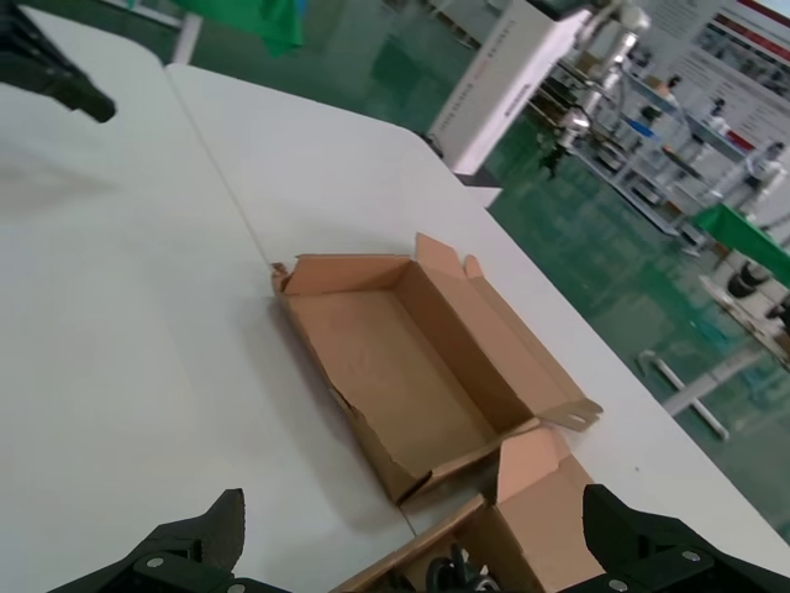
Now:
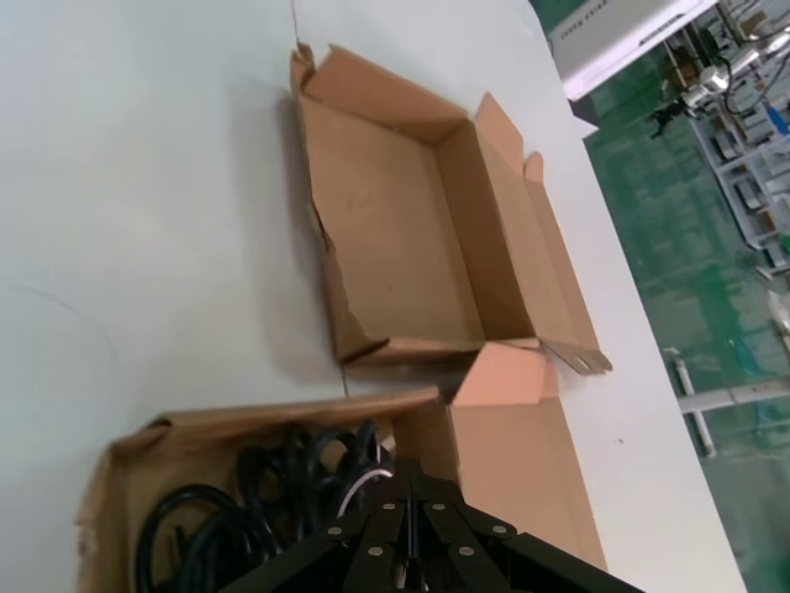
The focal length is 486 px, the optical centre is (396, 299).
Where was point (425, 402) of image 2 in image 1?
[475, 509]
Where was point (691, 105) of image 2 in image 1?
[568, 146]
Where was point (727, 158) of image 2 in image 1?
[615, 169]
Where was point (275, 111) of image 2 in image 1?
[269, 317]
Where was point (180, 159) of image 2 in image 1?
[218, 391]
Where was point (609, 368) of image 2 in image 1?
[600, 411]
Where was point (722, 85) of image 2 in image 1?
[584, 124]
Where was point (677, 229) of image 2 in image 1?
[602, 243]
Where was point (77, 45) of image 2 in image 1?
[115, 335]
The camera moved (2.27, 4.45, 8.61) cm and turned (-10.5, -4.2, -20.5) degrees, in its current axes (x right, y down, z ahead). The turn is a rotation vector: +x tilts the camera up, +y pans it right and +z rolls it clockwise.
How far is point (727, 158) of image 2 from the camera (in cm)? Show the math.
In image 1: (615, 169)
Lens distortion: small
Corrected for the turn = (615, 169) rotated by (10.5, 4.2, 20.5) degrees = (724, 165)
Shift in y = 165 - 158 = 7 px, too small to triangulate
Depth ≈ 392.0 cm
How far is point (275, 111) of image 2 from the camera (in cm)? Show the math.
In image 1: (269, 317)
Lens distortion: small
Corrected for the turn = (269, 317) rotated by (10.5, 4.2, 20.5) degrees = (321, 190)
Shift in y = 190 - 111 = 79 px
Pixels from centre = 190 - 299 = -109 px
Depth = (focal length * move down - pixels from centre * move ahead) / shift = (486 * 4.45 - (-109) * 8.61) / 79 = (2162.7 - (-938.49)) / 79 = 3101.19 / 79 = 39.3 cm
